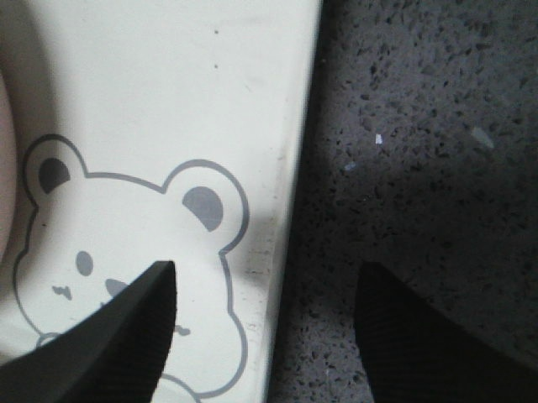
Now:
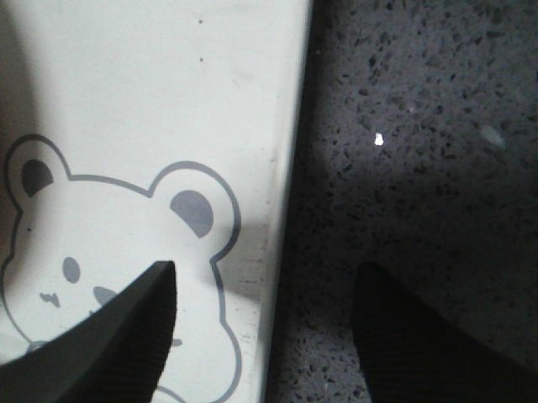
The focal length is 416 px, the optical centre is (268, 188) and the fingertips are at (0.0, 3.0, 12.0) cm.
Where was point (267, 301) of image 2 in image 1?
[273, 291]
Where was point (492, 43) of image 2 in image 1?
[480, 54]
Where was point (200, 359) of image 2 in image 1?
[207, 348]
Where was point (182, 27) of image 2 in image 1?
[199, 36]
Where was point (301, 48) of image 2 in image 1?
[309, 57]
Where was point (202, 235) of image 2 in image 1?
[212, 229]
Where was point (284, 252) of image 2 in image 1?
[290, 244]
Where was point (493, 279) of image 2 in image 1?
[483, 268]
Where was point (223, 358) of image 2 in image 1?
[229, 345]
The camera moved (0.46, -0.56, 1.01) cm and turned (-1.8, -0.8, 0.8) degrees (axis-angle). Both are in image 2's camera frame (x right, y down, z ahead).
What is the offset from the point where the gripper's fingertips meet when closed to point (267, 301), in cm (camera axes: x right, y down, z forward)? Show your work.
Match in image 1: (273, 291)
Lens distortion: small
Without the rotation = (273, 291) rotated by (1.8, 0.8, -0.8) degrees = (280, 277)
Shift in y = 277 - 301 = -24 px
Pixels from centre = 277 - 188 = 89 px
Depth = (focal length * move down - pixels from centre * move ahead) / shift = (416 * (-0.56) - 89 * 1.01) / (-24) = (-232.96 - 89.89) / (-24) = -322.85 / (-24) = 13.5 cm
Right of the camera = (x - centre x) * depth / focal length = (267 - 268) * 13.5 / 416 = 0.0 cm
Down from the camera = (y - centre y) * depth / focal length = (301 - 188) * 13.5 / 416 = 3.7 cm
Offset = (right, down, depth) - fingertips = (0.0, 3.7, 13.5) - (0.0, 3.0, 12.0) = (0.0, 0.7, 1.5) cm
Between the fingers? maybe
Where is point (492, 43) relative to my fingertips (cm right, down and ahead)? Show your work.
Match in image 1: (480, 54)
Lens distortion: small
Without the rotation = (480, 54) rotated by (1.8, 0.8, -0.8) degrees = (488, 35)
Shift in y = 35 - 43 = -8 px, too small to triangulate
Depth ~ 10.3 cm
Right of the camera = (x - centre x) * depth / focal length = (492 - 268) * 10.3 / 416 = 5.5 cm
Down from the camera = (y - centre y) * depth / focal length = (43 - 188) * 10.3 / 416 = -3.6 cm
Offset = (right, down, depth) - fingertips = (5.5, -3.6, 10.3) - (0.0, 3.0, 12.0) = (5.5, -6.6, -1.7) cm
Between the fingers? no
